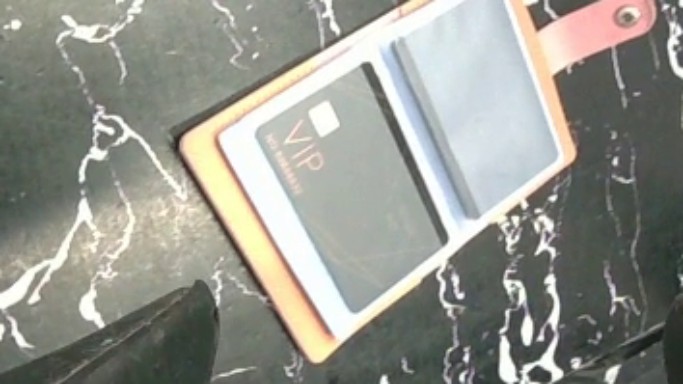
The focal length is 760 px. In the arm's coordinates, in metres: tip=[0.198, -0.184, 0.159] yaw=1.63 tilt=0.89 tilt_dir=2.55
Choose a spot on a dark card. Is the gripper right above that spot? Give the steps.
Dark card: at (348, 186)
Where the gripper would land: (200, 193)
Error right in the picture ≈ 0.055 m
Error up in the picture ≈ -0.002 m
Picture right, in the arm's axes = (cos(yaw), sin(yaw)) = (cos(1.63), sin(1.63)) = (-0.059, 0.998)
Picture up, in the arm's axes = (-sin(yaw), cos(yaw)) = (-0.998, -0.059)
Move = error right × picture right + error up × picture up = 0.055 × (-0.059, 0.998) + (-0.002) × (-0.998, -0.059) = (-0.001, 0.055) m
New position = tip + move = (0.198, -0.184) + (-0.001, 0.055) = (0.197, -0.129) m
Length of the move = √((-0.001)² + 0.055²) = 0.055 m
Lined up (within 0.02 m)? 0.055 ≥ 0.02, so no
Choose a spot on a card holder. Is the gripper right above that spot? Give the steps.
Card holder: at (479, 105)
Where the gripper would land: (200, 193)
Error right in the picture ≈ 0.117 m
Error up in the picture ≈ 0.026 m
Picture right, in the arm's axes = (cos(yaw), sin(yaw)) = (cos(1.63), sin(1.63)) = (-0.059, 0.998)
Picture up, in the arm's axes = (-sin(yaw), cos(yaw)) = (-0.998, -0.059)
Move = error right × picture right + error up × picture up = 0.117 × (-0.059, 0.998) + 0.026 × (-0.998, -0.059) = (-0.033, 0.115) m
New position = tip + move = (0.198, -0.184) + (-0.033, 0.115) = (0.165, -0.069) m
Length of the move = √((-0.033)² + 0.115²) = 0.120 m
Lined up (within 0.02 m)? 0.120 ≥ 0.02, so no
